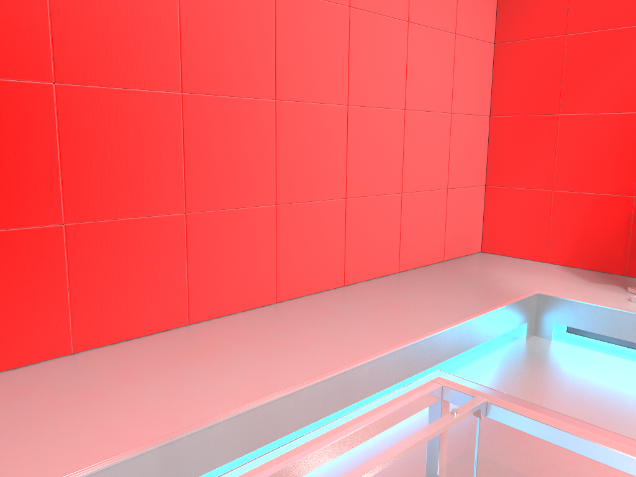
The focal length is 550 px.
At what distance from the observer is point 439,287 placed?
123 inches

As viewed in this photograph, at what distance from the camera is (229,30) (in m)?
2.39

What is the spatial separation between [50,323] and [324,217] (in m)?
1.43

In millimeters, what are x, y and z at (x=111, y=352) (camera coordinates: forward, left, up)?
(2123, 796, -439)

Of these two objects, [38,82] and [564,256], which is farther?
[564,256]

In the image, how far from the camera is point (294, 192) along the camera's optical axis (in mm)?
2771

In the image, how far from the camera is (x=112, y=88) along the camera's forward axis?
6.79 feet

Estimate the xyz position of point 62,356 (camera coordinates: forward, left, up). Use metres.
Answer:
(2.07, 0.96, -0.45)

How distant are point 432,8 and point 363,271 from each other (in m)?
1.65

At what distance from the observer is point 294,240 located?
281 cm

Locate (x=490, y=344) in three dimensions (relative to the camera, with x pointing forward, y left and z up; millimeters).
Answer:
(2947, -922, -567)

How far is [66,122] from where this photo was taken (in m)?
1.97

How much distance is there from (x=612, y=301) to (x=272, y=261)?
70.3 inches

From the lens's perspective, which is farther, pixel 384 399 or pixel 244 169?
pixel 244 169

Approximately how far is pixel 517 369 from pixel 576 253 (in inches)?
54.3

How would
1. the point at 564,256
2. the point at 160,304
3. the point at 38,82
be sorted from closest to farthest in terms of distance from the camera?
the point at 38,82
the point at 160,304
the point at 564,256

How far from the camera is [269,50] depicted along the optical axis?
2548 millimetres

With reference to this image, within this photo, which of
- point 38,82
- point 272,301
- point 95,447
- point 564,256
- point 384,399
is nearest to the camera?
point 384,399

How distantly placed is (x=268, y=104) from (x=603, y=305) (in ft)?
6.42

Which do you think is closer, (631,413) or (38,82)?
(38,82)

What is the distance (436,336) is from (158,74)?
5.21 feet

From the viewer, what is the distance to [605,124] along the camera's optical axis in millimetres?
3424

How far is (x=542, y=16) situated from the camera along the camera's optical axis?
3.63 meters
